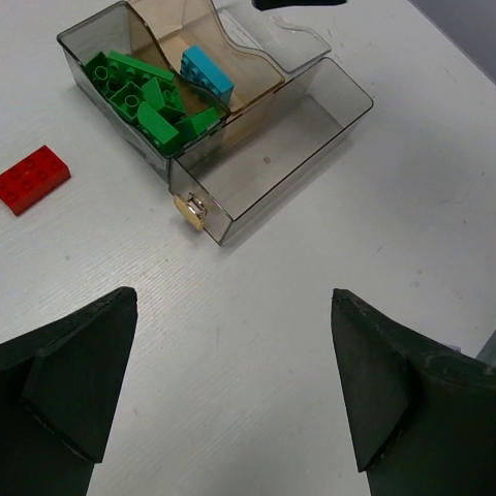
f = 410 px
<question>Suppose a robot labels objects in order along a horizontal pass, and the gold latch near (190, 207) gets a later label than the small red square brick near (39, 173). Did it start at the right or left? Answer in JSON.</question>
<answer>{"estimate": "left"}</answer>
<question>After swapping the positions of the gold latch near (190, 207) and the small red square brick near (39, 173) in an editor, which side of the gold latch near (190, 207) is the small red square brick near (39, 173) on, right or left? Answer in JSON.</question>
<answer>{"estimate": "right"}</answer>
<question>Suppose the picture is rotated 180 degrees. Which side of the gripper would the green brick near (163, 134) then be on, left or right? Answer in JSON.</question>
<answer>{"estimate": "right"}</answer>
